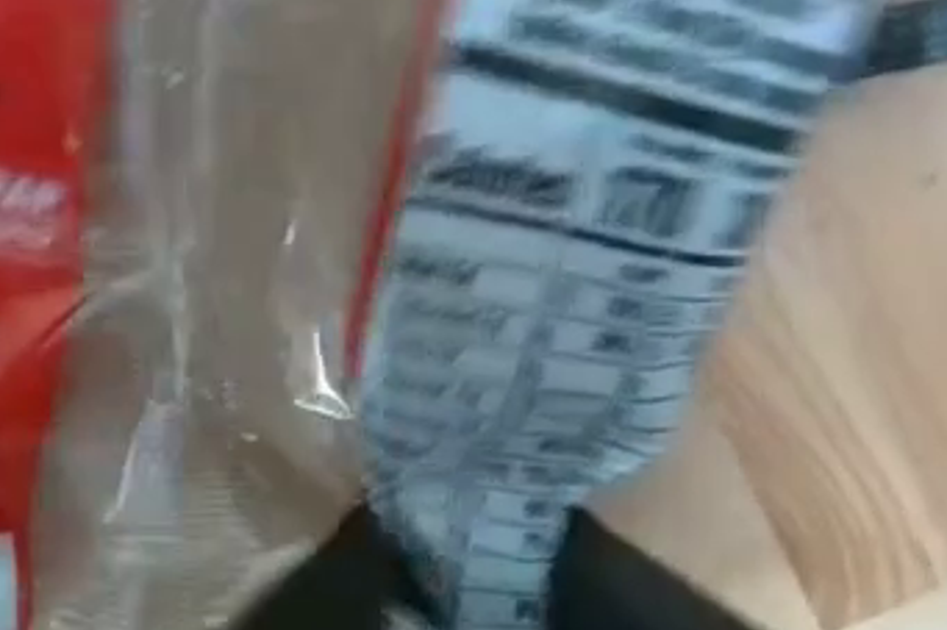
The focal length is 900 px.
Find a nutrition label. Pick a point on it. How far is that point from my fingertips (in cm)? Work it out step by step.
Where the fingertips would meet: pixel (451, 546), depth ≈ 10.9 cm
Nutrition label: pixel (667, 9), depth ≈ 7.8 cm
Ahead = object depth − fingertip depth = 7.8 − 10.9 = -3.1 cm
Right of the fingertips ≈ 1.6 cm
Down from the fingertips ≈ -5.2 cm
Total distance = √(ahead² + right² + down²) = √((-3.1)² + 1.6² + (-5.2)²) = 6.3 cm
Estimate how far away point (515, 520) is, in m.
0.093
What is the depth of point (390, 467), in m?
0.092
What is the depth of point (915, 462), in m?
0.092
